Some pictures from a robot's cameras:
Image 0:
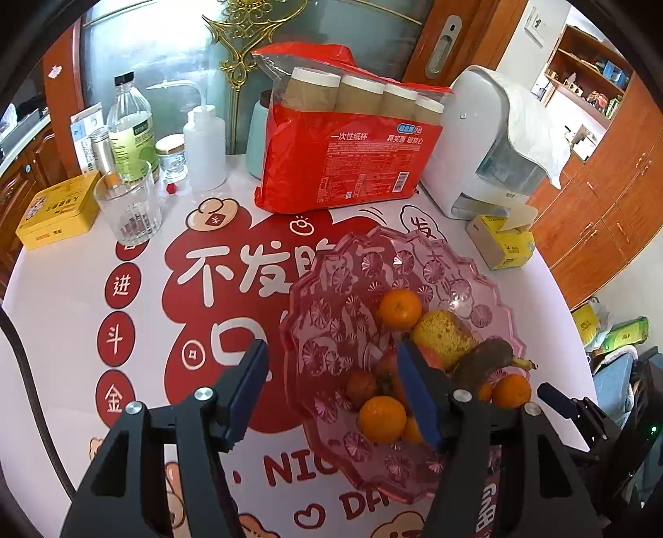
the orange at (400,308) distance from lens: 25.2 centimetres
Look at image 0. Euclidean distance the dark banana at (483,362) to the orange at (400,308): 10.1 centimetres
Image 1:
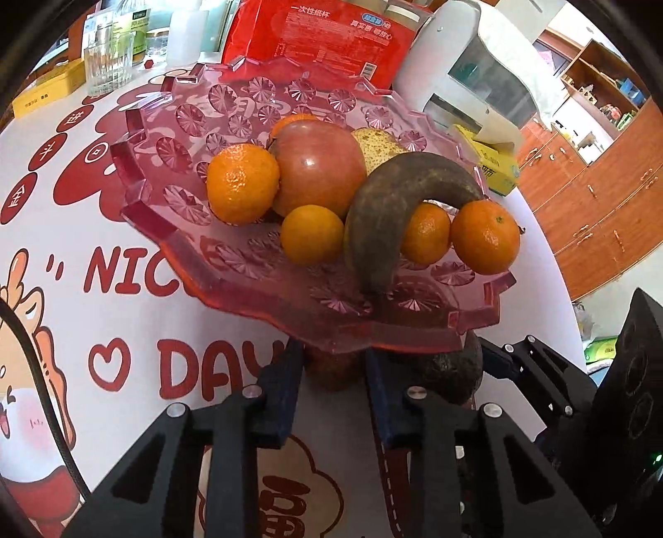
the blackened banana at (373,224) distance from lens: 11.4 centimetres
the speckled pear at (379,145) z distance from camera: 15.8 centimetres
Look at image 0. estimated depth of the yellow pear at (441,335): 22.9 centimetres
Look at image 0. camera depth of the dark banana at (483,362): 19.8 centimetres
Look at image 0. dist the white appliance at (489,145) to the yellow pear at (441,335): 30.2 centimetres
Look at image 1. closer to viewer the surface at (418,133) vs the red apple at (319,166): The red apple at (319,166)
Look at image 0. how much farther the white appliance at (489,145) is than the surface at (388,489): 16.0 centimetres
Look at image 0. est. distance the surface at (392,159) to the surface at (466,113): 16.8 centimetres
